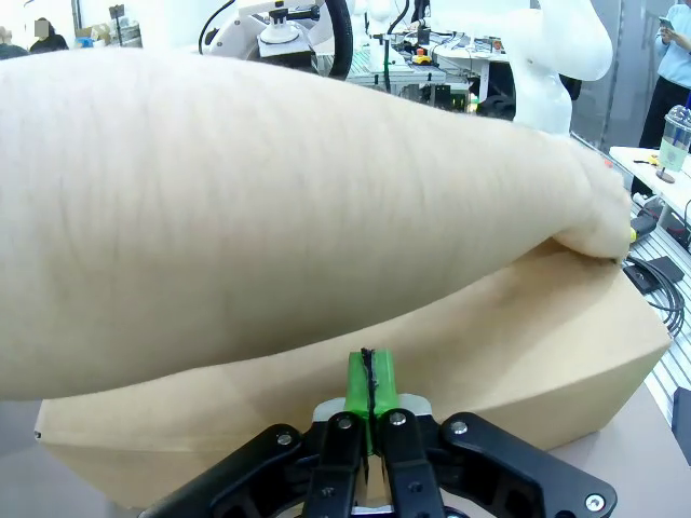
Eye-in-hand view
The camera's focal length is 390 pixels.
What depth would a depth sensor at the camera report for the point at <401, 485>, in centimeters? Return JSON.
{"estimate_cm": 7.3}
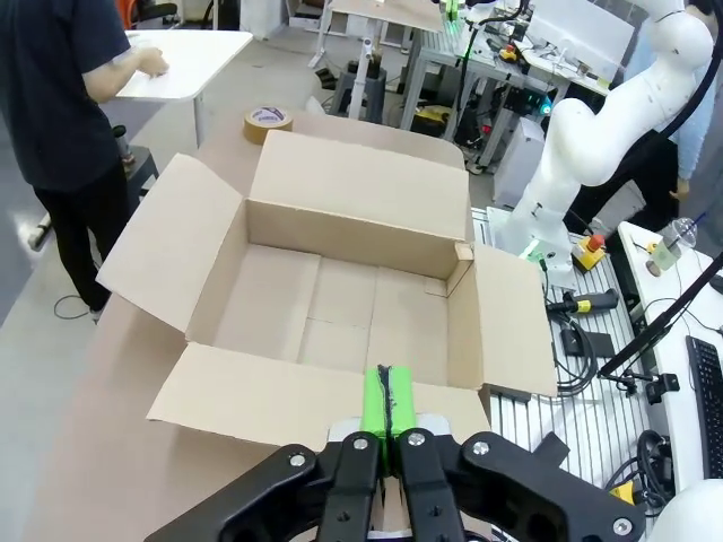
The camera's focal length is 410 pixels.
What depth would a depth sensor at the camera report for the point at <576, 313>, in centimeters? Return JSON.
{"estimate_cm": 89.4}
